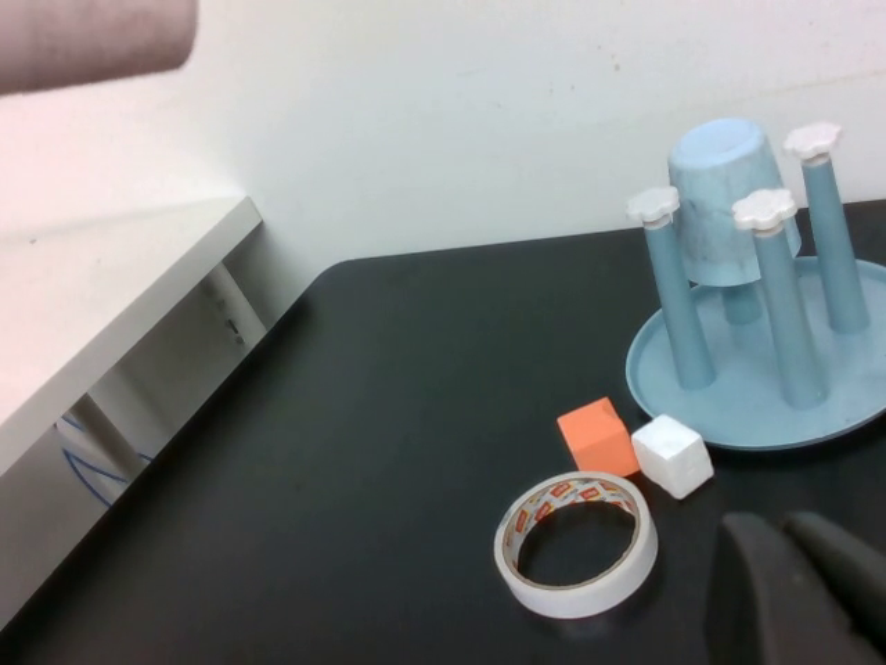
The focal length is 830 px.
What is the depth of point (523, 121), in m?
0.756
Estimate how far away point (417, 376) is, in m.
0.671
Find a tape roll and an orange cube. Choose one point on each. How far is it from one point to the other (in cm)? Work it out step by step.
Tape roll: pixel (577, 542), depth ≈ 46.2 cm
Orange cube: pixel (601, 432), depth ≈ 48.0 cm
Offset across the image ≈ 6.1 cm
Depth offset = 48.0 − 46.2 = 1.8 cm
Distance = √(offset across the image² + depth offset²) = √(6.1² + 1.8²) = 6.4 cm
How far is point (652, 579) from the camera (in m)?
0.427
